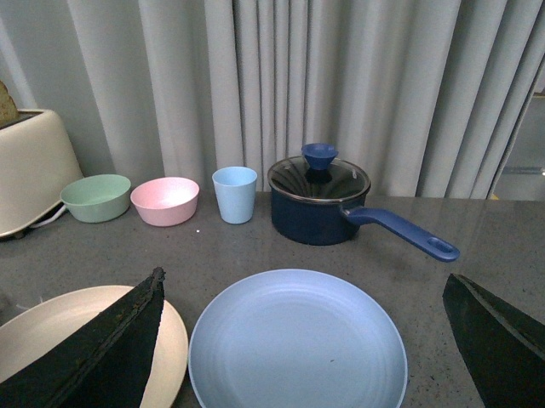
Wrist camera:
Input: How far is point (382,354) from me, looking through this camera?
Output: The camera is 0.364 m from point (382,354).
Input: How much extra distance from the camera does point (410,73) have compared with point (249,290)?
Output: Close to 0.166 m.
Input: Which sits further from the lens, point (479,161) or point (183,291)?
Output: Point (479,161), it's more distant.
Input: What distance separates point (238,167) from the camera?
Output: About 0.623 m.
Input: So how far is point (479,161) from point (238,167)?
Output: The distance is about 0.465 m.
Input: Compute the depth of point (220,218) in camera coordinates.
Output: Somewhere near 0.618 m.
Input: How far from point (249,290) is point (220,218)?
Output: The distance is about 0.225 m.
